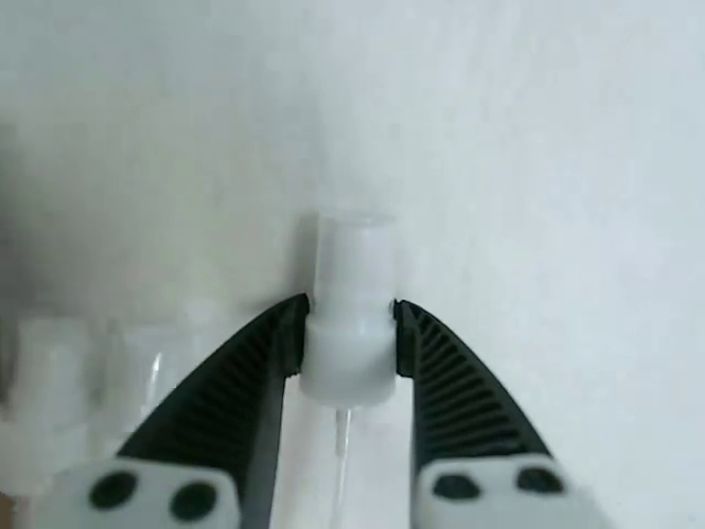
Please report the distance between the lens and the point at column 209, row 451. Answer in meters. 0.086
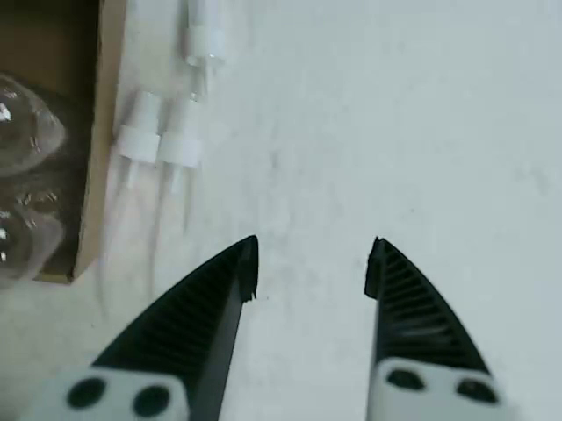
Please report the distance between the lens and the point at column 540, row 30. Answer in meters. 0.267
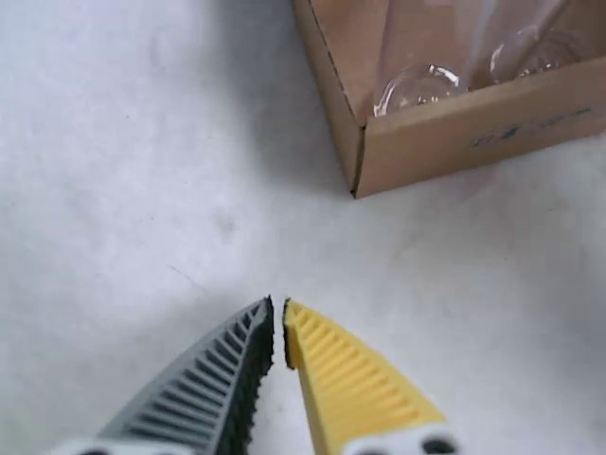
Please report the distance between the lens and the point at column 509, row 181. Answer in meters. 0.175
